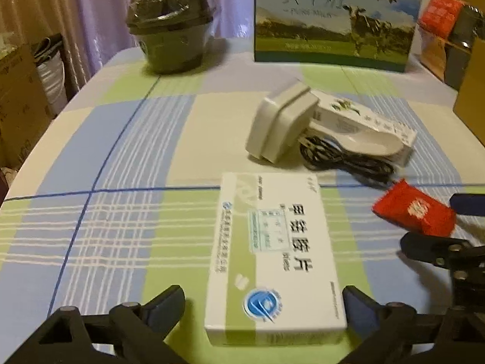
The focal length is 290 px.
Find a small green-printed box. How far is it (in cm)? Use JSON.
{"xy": [274, 288], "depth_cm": 13.9}
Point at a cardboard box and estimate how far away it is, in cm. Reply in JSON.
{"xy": [28, 121], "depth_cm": 76.8}
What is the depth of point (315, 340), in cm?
14.0
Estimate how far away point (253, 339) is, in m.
0.137
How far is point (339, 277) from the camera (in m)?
0.178
